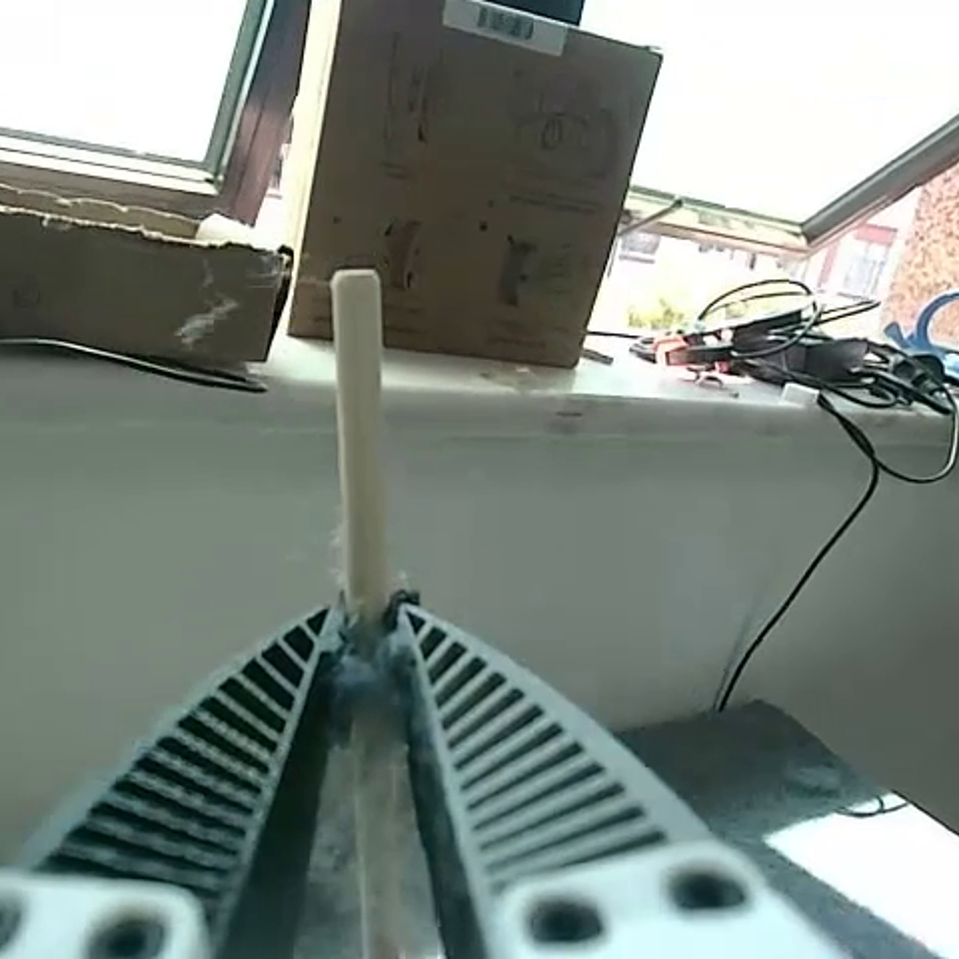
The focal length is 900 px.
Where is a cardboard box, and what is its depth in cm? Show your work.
Position in the image: (460, 158)
Endpoints: (291, 153), (622, 204)
Size in pixels = sqrt((622 - 291)**2 + (204 - 153)**2) = 335 px
True size ~ 19.5 cm
Depth = focal length * true size / size in pixels = 900 * 19.5 / 335 = 52.4 cm
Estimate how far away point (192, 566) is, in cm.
44.7
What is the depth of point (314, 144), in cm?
46.4
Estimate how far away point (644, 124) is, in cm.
51.9
